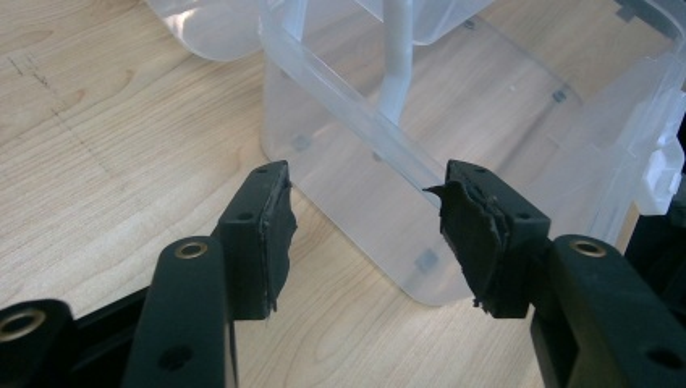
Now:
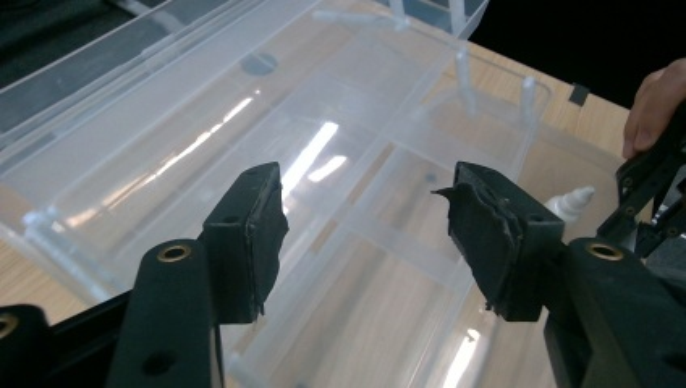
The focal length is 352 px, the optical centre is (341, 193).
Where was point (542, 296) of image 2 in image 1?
on the gripper
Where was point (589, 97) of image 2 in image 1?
[635, 19]
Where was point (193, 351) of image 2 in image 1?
on the gripper
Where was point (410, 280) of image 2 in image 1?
[432, 92]
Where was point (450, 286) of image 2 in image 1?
[472, 110]
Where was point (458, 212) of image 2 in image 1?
on the gripper
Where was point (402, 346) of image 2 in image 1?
[414, 139]
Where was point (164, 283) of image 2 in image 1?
on the gripper
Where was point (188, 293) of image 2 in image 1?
on the gripper
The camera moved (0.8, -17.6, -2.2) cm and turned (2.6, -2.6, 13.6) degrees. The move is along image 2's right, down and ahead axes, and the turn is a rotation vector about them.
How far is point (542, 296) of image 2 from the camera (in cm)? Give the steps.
Same point in image 1: it moves with the camera, so can't triangulate
Depth ≈ 7.7 cm
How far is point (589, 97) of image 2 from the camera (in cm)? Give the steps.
Same point in image 1: (635, 19)
Lens distortion: small
Corrected for the turn = (635, 19) rotated by (-2.6, 2.6, -13.6) degrees = (606, -34)
Shift in y = -34 − 97 = -131 px
Pixels from centre = -34 − 193 = -227 px
Depth = (focal length × move down − pixels from centre × move ahead) ÷ shift = (352 × (-17.6) − (-227) × (-2.2)) ÷ (-131) = (-6195.2 − 499.4) ÷ (-131) = -6694.6 ÷ (-131) = 51.1 cm
